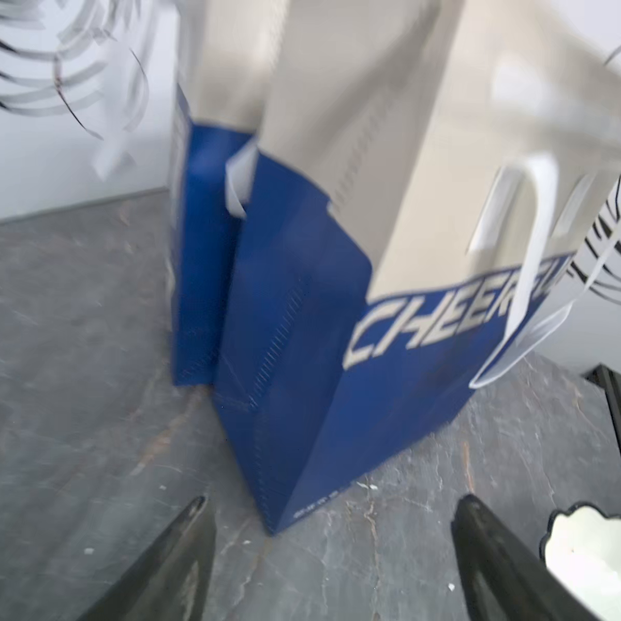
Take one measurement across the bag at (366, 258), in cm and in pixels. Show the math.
Physical size ≈ 18.9 cm
Opposite edges: (243, 230), (543, 298)
Size in pixels = √((543 − 243)² + (298 − 230)²) = 308 px
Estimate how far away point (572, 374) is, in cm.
49.1
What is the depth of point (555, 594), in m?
0.061
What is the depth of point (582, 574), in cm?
26.1
